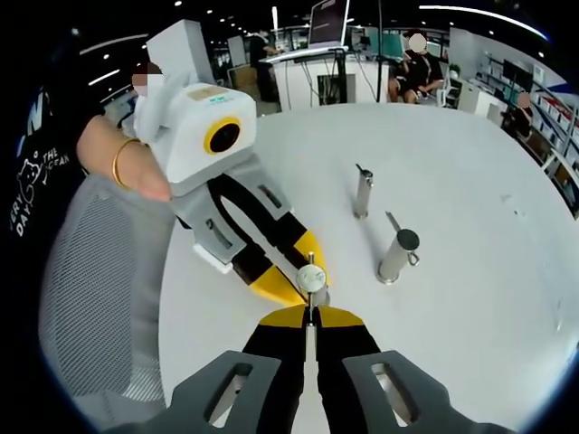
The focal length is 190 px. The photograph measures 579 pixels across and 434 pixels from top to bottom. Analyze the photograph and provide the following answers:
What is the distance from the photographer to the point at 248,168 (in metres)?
0.153

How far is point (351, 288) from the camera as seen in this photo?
0.172 metres

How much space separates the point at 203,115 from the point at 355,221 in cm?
19.1

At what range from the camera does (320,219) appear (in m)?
0.227

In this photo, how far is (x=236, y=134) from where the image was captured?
106 millimetres

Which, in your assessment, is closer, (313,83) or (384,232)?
(384,232)

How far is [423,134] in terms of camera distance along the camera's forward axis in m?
0.344

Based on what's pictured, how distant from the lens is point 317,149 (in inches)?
12.74

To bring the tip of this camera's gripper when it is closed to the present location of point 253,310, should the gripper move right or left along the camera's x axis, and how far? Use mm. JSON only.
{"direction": "left", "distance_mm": 51}

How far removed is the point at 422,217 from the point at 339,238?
0.114 m

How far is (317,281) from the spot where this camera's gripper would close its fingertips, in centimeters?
2.5

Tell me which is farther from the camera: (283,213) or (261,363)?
(283,213)

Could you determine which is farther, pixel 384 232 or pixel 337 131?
pixel 337 131

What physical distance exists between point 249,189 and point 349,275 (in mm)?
124

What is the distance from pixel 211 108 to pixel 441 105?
2.506 m

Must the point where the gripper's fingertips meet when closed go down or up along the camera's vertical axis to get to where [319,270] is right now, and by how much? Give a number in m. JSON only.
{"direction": "up", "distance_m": 0.029}

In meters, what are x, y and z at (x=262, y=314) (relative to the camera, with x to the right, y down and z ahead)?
(-0.037, 0.090, 0.165)

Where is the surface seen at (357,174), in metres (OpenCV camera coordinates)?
(0.083, -0.067, 0.271)

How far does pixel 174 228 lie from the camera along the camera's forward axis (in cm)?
24.7

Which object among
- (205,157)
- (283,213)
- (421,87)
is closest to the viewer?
(205,157)

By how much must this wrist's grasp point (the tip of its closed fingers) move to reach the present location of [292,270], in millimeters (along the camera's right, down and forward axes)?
(-13, -10, 65)

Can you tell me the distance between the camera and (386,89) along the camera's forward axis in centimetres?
157.6

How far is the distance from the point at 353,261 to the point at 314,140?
9.93 inches

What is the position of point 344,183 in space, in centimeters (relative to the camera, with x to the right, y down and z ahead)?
(6.0, -5.1, 26.1)

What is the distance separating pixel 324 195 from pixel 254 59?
11.774 ft

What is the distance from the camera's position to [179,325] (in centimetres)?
15.8

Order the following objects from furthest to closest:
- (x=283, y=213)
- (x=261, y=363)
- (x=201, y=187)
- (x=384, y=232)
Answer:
(x=384, y=232), (x=283, y=213), (x=201, y=187), (x=261, y=363)
